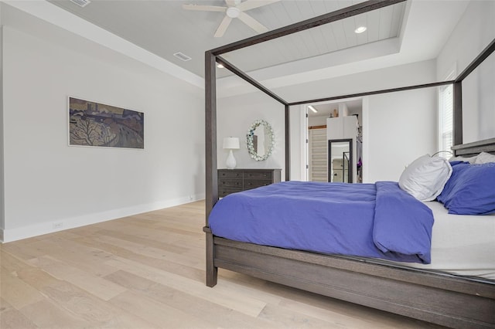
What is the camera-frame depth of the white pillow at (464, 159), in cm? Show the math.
Edge pixels: (448, 159), (476, 157)
Real size parallel to the image plane: about 23.0 cm
Size in pixels = sqrt((476 - 448)^2 + (159 - 157)^2) = 28 px
Focal length: about 230 px
Distance from the camera = focal length * real size / size in pixels = 230 * 23.0 / 28 = 188.9 cm
